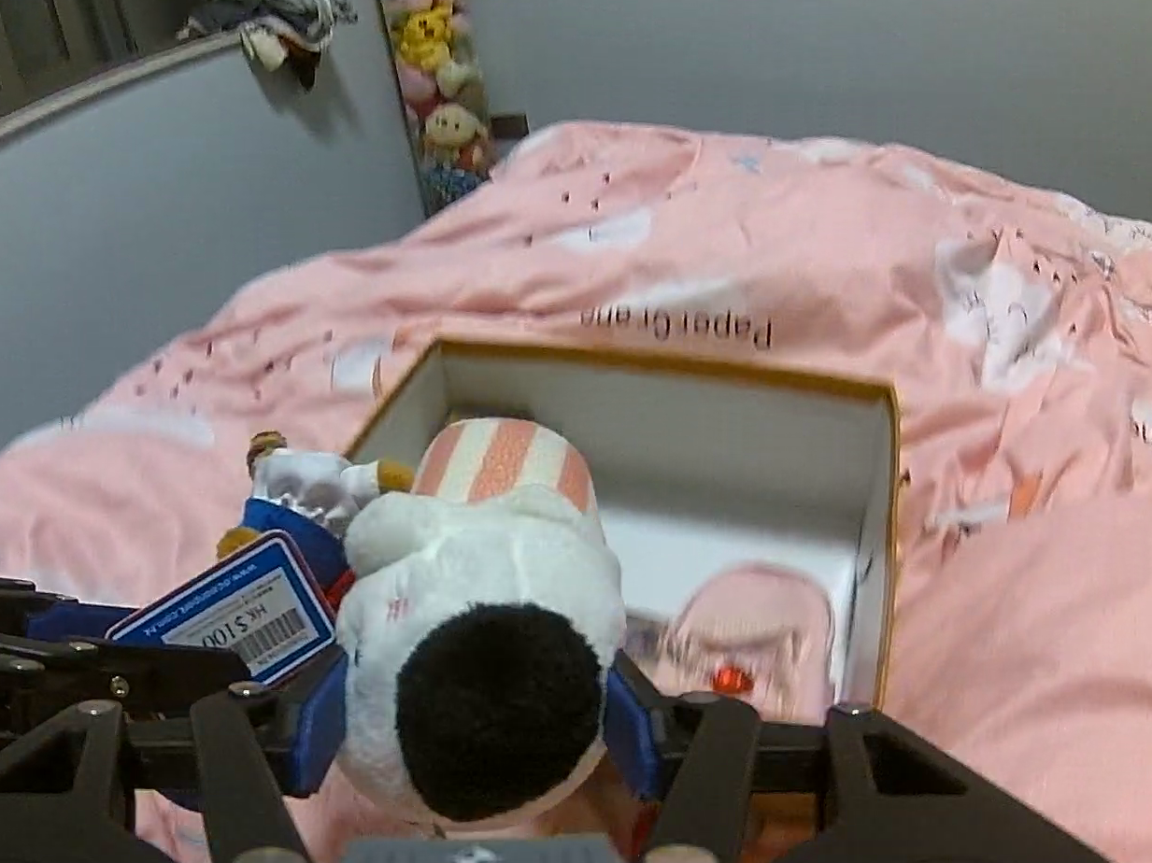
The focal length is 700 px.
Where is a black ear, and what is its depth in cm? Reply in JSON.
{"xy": [501, 692], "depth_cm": 11.6}
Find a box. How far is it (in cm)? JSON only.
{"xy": [719, 464], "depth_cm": 44.1}
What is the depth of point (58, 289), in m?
1.223
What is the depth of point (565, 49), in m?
1.812
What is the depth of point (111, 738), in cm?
7.7
